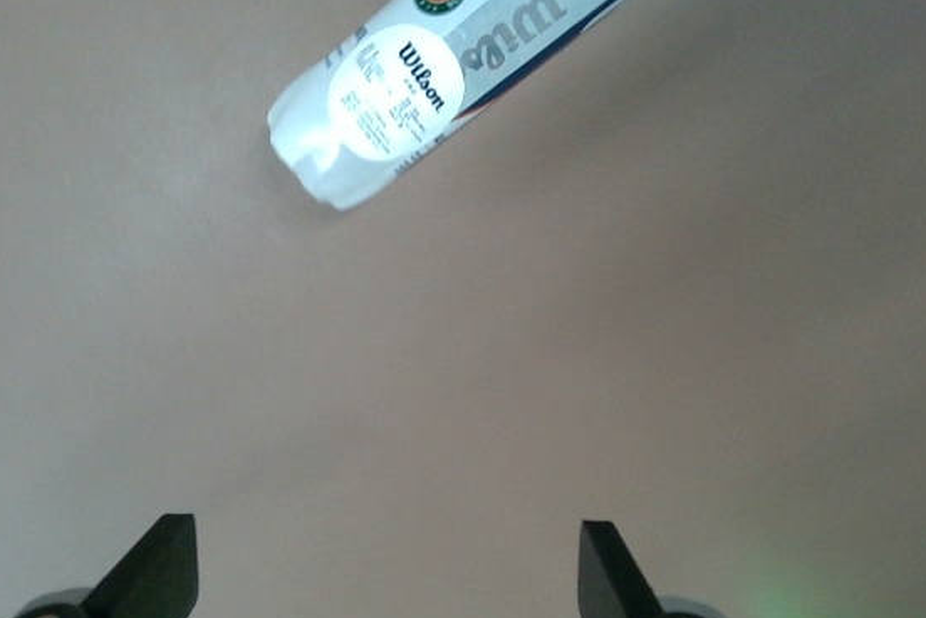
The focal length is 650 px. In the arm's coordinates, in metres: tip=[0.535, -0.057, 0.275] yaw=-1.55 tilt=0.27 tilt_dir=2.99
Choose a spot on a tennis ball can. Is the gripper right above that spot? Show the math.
Tennis ball can: pixel (467, 52)
Spot straight below the gripper: (432, 256)
Error right in the image ≈ 0.023 m
Error up in the image ≈ 0.123 m
Image right, in the arm's axes = (cos(yaw), sin(yaw)) = (cos(-1.55), sin(-1.55)) = (0.021, -1.000)
Image up, in the arm's axes = (-sin(yaw), cos(yaw)) = (1.000, 0.021)
Move = error right × image right + error up × image up = 0.023 × (0.021, -1.000) + 0.123 × (1.000, 0.021) = (0.123, -0.020) m
New position = tip + move = (0.535, -0.057) + (0.123, -0.020) = (0.658, -0.077) m
Length of the move = √(0.123² + (-0.020)²) = 0.125 m
Lined up (within 0.02 m)? 0.125 ≥ 0.02, so no
